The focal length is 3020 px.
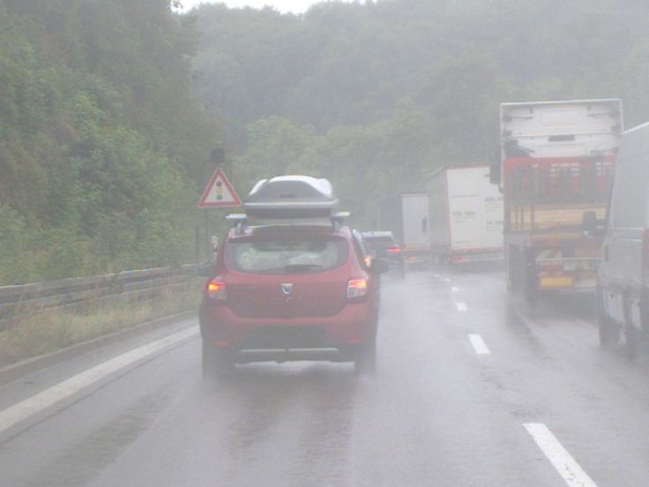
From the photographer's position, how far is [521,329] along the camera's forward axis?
4797 centimetres

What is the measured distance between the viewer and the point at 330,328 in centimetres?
2813

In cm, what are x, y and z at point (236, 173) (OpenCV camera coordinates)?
(-231, -183, 7947)

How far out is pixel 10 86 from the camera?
7502cm

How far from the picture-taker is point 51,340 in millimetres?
34260

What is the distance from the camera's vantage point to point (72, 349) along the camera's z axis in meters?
33.1

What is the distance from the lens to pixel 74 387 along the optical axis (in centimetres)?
2800

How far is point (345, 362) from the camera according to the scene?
2848 centimetres

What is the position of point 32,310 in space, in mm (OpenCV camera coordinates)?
(-3375, 775, 34917)

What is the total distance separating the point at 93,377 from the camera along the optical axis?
1165 inches

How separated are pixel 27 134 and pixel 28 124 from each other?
362 mm

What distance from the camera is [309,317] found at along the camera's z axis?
92.4 feet

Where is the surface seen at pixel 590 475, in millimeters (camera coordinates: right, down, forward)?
(1560, 1352, 17748)
